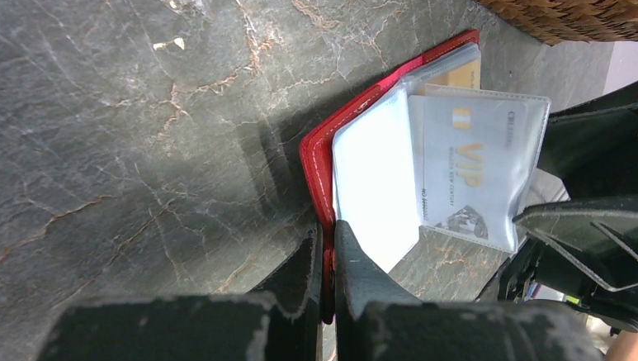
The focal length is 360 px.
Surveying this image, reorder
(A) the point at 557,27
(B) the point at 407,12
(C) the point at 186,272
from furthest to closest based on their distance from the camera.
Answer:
(A) the point at 557,27, (B) the point at 407,12, (C) the point at 186,272

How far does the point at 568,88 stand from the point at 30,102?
480 millimetres

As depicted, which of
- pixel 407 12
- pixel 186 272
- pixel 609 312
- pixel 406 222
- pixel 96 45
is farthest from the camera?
pixel 609 312

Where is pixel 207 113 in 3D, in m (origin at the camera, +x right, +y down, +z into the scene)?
(-0.036, -0.021, 0.116)

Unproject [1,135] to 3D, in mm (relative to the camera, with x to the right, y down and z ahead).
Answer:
(-73, -10, 84)

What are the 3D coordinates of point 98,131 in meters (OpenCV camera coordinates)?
(-0.059, -0.013, 0.097)

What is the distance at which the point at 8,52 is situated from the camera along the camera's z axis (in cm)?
8.2

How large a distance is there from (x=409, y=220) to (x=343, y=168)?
0.246 feet

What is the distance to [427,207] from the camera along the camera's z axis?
198mm

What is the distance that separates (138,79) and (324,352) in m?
0.09

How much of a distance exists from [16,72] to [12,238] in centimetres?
4.0

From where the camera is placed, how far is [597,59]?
0.46 m

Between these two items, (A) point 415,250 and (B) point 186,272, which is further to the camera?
(A) point 415,250

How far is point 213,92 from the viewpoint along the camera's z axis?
11.5 cm

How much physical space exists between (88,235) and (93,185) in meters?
0.01

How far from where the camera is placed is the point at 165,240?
0.12 meters

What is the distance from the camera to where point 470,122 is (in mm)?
162

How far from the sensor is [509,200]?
16.8cm

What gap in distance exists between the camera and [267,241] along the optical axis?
14.7 cm

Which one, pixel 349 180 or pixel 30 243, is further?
pixel 349 180

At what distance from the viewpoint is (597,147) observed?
0.21 meters

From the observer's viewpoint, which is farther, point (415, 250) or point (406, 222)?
point (415, 250)

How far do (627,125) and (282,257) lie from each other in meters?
0.21
